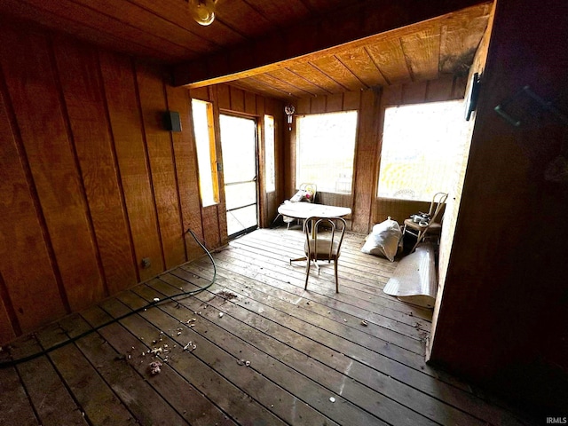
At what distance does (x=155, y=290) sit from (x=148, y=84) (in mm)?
2214

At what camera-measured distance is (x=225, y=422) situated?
1.22 meters

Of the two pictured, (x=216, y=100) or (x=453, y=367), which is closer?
(x=453, y=367)

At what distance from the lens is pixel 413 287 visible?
2293mm

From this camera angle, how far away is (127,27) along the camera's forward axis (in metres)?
1.67

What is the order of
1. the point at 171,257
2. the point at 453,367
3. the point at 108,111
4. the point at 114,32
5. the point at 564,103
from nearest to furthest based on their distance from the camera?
the point at 564,103 < the point at 453,367 < the point at 114,32 < the point at 108,111 < the point at 171,257

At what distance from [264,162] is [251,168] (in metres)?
0.25

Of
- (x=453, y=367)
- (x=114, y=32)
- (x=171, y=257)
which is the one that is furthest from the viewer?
(x=171, y=257)

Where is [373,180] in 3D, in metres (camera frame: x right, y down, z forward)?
(1.51, -0.55, 3.77)

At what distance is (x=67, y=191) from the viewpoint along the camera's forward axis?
1921 mm

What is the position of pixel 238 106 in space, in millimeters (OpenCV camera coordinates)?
(-726, -1699, 3533)

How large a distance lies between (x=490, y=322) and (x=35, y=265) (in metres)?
3.28

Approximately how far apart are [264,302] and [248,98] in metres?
3.18

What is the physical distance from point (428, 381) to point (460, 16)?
7.30 ft

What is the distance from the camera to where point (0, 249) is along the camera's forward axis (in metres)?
1.66

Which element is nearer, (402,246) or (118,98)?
(118,98)

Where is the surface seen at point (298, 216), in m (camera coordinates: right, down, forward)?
(0.18, 0.05, 2.77)

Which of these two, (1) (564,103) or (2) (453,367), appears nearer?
(1) (564,103)

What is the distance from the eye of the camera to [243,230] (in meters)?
4.15

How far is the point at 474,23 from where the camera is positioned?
1.70 metres

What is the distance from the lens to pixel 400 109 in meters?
3.40

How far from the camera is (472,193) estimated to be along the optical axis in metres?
1.20

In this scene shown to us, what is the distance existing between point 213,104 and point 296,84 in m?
1.28
